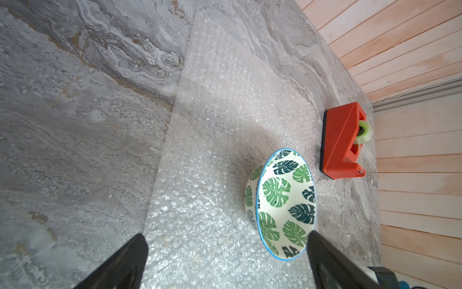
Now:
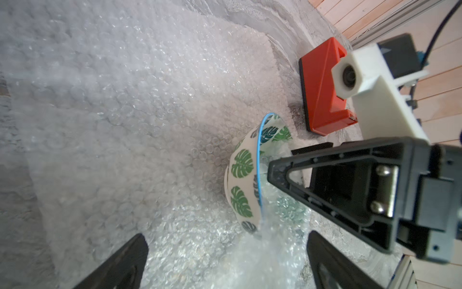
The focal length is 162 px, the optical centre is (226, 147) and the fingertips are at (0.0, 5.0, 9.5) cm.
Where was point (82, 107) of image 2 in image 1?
[181, 114]
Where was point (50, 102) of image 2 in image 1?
[166, 106]
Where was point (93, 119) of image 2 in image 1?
[185, 123]
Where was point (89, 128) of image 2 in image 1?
[182, 128]
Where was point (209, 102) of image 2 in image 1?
[253, 130]
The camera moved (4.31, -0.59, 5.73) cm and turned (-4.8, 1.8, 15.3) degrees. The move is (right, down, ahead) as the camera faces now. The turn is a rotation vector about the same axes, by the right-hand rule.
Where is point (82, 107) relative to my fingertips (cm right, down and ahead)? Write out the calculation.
Match in image 1: (181, 114)
Lens distortion: small
With the camera's turn undone = (181, 114) rotated by (4.8, -1.8, -15.3) degrees = (165, 114)
Parallax in x = 165 - 82 = 83 px
Pixels from centre = 165 - 226 = -61 px
Depth = (focal length · move right - pixels from centre · move ahead) / parallax = (162 · 4.31 - (-61) · 5.73) / 83 = (698.22 - (-349.53)) / 83 = 1047.75 / 83 = 12.6 cm
Right of the camera = (x - centre x) · depth / focal length = (82 - 226) · 12.6 / 162 = -11.2 cm
Down from the camera = (y - centre y) · depth / focal length = (107 - 147) · 12.6 / 162 = -3.1 cm
From the fingertips = (right, down, depth) - fingertips = (-11.2, -3.1, 12.6) - (0.0, 5.0, 9.5) = (-11.2, -8.1, 3.1) cm
Between the fingers? no
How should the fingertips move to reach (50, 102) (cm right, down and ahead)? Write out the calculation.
Match in image 1: (166, 106)
Lens distortion: small
With the camera's turn undone = (166, 106) rotated by (4.8, -1.8, -15.3) degrees = (148, 110)
Parallax in x = 148 - 50 = 98 px
Pixels from centre = 148 - 226 = -78 px
Depth = (focal length · move right - pixels from centre · move ahead) / parallax = (162 · 4.31 - (-78) · 5.73) / 98 = (698.22 - (-446.94)) / 98 = 1145.16 / 98 = 11.7 cm
Right of the camera ≈ -12.8 cm
Down from the camera ≈ -3.1 cm
From the fingertips = (right, down, depth) - fingertips = (-12.8, -3.1, 11.7) - (0.0, 5.0, 9.5) = (-12.8, -8.1, 2.2) cm
Between the fingers? no
